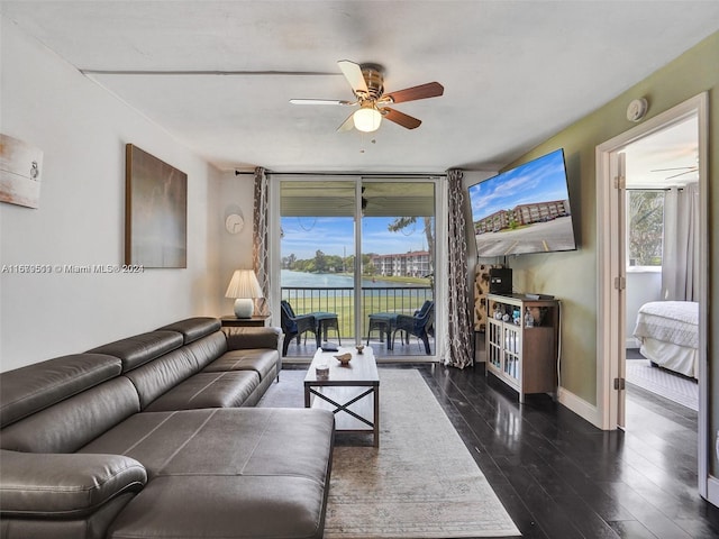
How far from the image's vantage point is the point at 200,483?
1.36 metres

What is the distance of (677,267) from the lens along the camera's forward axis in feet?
16.9

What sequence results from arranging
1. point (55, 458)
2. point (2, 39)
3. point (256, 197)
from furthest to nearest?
point (256, 197) → point (2, 39) → point (55, 458)

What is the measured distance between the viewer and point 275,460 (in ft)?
5.03

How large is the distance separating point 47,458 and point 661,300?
6.95m

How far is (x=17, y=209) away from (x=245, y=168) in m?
3.00

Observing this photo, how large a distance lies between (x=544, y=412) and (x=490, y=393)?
565mm

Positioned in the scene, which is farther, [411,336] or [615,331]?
[411,336]

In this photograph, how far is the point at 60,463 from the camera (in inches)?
45.7

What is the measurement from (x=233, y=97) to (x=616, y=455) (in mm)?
3660

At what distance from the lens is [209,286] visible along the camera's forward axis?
440cm

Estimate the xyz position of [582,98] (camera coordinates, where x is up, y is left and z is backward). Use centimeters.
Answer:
(127, -165, -265)

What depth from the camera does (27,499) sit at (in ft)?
3.52

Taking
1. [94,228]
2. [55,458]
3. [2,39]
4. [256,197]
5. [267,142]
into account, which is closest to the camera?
[55,458]

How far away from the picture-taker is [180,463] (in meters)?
1.52

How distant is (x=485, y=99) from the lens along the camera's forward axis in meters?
2.66

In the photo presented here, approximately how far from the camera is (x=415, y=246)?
489cm

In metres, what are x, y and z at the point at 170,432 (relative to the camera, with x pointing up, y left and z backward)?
(-0.83, 0.96, -1.81)

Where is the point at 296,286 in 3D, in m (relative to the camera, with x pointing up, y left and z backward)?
(-0.24, 0.88, -4.96)

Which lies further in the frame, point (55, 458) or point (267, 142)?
point (267, 142)

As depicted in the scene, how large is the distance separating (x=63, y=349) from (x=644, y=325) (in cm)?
580

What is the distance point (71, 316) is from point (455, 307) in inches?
153

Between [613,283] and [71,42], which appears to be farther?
[613,283]
